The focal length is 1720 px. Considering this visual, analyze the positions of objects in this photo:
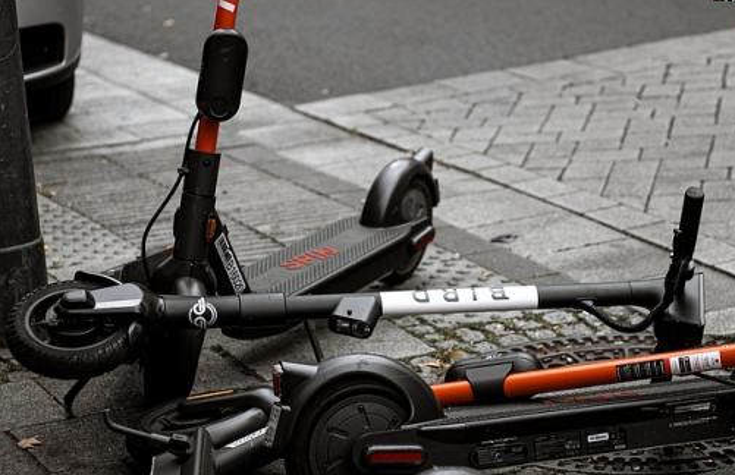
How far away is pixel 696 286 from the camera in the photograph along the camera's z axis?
12.9 feet

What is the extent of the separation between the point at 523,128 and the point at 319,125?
0.86 metres

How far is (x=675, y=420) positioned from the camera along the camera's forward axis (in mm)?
3531

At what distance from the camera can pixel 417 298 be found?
387 centimetres

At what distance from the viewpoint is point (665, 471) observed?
3636 millimetres

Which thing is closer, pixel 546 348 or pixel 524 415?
pixel 524 415

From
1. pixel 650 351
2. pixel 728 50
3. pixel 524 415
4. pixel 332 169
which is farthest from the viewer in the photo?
pixel 728 50

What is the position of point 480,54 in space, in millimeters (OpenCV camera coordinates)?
(535, -867, 8126)

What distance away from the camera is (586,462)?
12.3 feet

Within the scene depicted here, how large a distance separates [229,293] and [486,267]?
1.13 metres

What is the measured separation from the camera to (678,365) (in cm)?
353

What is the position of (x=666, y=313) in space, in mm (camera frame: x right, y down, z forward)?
(687, 174, 3928)

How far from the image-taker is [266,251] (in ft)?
17.4

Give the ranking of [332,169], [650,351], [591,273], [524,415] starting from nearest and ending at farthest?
[524,415] < [650,351] < [591,273] < [332,169]

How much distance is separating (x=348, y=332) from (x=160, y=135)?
3304mm

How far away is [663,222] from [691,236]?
1.59 meters

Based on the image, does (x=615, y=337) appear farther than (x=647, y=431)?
Yes

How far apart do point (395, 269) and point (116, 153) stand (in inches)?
85.9

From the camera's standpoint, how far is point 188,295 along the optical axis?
4028mm

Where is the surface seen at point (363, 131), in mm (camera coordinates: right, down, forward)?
(-18, -426, 6896)

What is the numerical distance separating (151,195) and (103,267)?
0.85m

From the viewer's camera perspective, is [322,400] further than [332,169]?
No

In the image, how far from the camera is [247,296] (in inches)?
152
